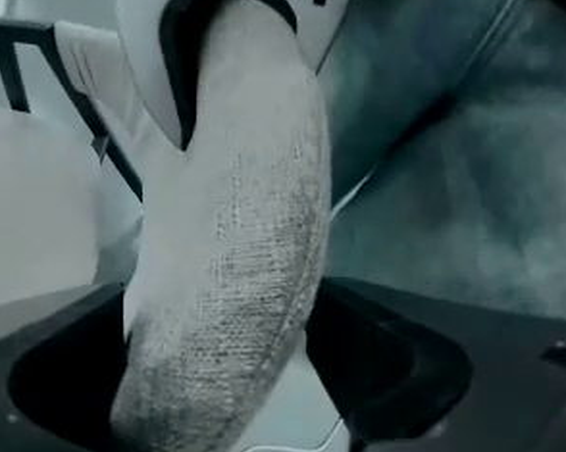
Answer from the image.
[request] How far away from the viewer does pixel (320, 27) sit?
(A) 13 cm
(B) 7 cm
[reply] (A)
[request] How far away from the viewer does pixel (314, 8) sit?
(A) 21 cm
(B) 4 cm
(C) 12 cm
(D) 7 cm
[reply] (C)
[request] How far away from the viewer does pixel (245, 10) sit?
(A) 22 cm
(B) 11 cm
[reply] (B)
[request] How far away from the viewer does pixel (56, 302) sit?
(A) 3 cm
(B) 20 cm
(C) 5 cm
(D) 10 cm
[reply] (C)
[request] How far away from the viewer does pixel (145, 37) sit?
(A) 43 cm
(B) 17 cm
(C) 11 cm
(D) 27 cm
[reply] (C)
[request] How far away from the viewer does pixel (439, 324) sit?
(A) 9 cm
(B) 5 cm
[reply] (B)
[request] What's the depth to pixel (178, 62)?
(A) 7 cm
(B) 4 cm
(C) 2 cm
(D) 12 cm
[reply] (D)
